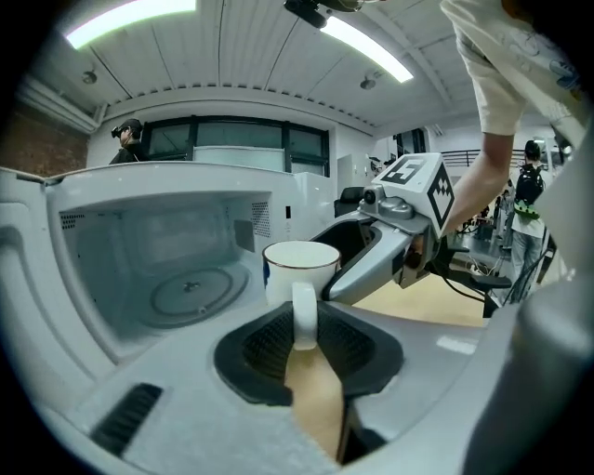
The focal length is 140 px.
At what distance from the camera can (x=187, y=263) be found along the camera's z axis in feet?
1.134

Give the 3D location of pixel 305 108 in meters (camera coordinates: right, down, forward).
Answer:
(0.144, -2.329, 1.983)

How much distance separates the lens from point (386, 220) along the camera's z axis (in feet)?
0.415

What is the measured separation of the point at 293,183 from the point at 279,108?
2.636 m

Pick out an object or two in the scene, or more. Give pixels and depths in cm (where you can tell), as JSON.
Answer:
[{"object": "cup", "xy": [298, 270], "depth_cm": 10.7}, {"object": "person", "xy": [127, 139]}]

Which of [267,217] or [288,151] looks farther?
[288,151]

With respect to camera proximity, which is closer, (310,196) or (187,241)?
(310,196)

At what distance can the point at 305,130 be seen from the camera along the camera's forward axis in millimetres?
2455

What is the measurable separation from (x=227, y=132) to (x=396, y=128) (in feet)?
11.387

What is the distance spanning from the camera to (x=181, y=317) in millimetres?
167

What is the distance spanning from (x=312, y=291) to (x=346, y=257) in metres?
0.104

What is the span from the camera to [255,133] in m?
2.162

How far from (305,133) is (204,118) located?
1.950m

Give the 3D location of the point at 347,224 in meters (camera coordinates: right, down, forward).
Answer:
(0.065, -0.017, 0.175)

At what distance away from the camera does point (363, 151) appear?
9.025 ft

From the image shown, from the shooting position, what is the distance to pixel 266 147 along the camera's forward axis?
2.298 metres

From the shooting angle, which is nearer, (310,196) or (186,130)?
(310,196)

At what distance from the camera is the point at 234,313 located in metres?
0.193
